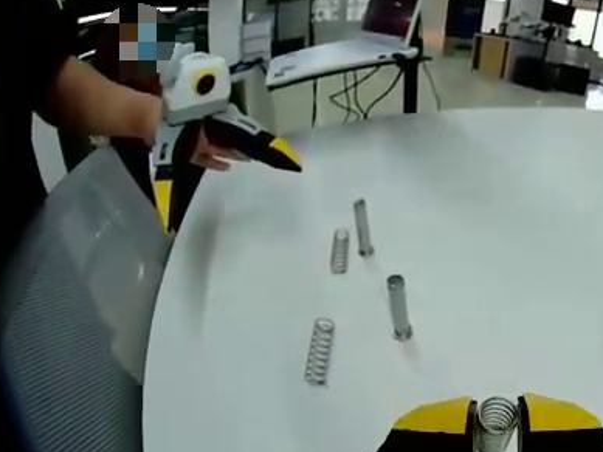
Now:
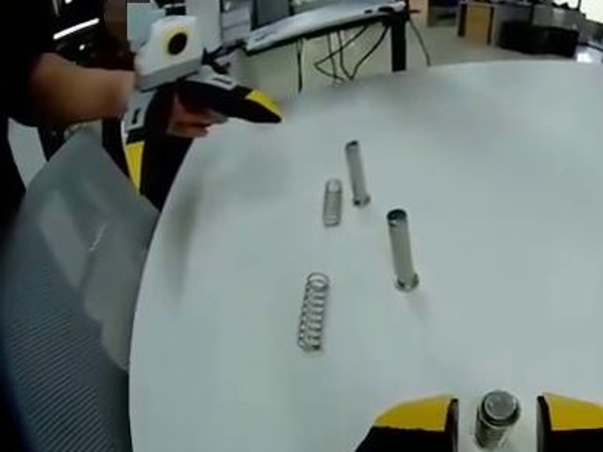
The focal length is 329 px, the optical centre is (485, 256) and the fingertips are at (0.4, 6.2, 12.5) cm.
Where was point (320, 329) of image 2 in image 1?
[325, 367]
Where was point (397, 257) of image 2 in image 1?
[395, 312]
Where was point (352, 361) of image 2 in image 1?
[352, 396]
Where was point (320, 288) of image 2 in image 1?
[326, 331]
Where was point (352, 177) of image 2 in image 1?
[359, 230]
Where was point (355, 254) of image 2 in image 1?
[359, 301]
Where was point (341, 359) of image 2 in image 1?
[343, 394]
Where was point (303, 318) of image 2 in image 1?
[310, 356]
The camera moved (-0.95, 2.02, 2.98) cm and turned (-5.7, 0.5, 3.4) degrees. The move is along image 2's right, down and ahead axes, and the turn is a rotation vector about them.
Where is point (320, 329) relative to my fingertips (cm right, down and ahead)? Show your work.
Match in image 1: (325, 367)
Lens distortion: too large to triangulate
Depth by eye: about 18.1 cm
Right of the camera: about -10.2 cm
Down from the camera: about 4.5 cm
From the fingertips = (right, down, depth) - fingertips = (-10.2, 4.5, 18.1) - (0.4, 6.2, 12.5) = (-10.6, -1.7, 5.6) cm
Between the fingers? no
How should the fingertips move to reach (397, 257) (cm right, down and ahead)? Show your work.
Match in image 1: (395, 312)
Lens distortion: too large to triangulate
Depth by eye: about 19.5 cm
Right of the camera: about -5.4 cm
Down from the camera: about 0.1 cm
From the fingertips = (right, down, depth) - fingertips = (-5.4, 0.1, 19.5) - (0.4, 6.2, 12.5) = (-5.8, -6.1, 7.0) cm
Between the fingers? no
